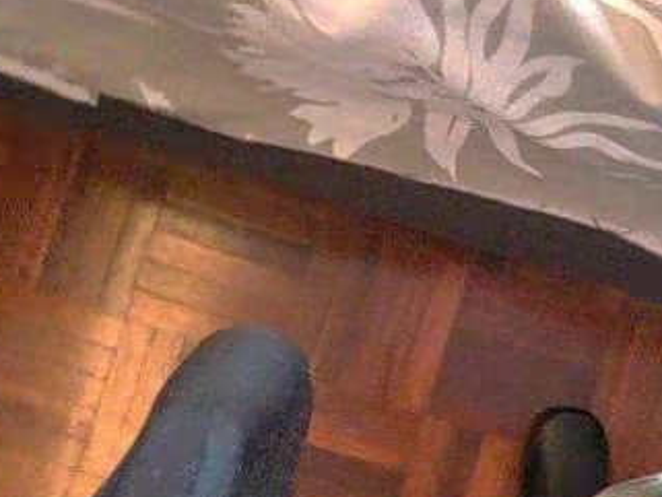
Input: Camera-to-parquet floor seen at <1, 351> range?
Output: 689 millimetres
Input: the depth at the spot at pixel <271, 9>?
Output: 318 millimetres
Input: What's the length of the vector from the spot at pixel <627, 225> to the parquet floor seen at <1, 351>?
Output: 505 millimetres
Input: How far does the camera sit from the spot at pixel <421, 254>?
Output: 677 millimetres
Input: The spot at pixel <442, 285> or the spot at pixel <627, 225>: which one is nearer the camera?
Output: the spot at pixel <627, 225>
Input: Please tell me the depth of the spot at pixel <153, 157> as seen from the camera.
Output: 699 millimetres
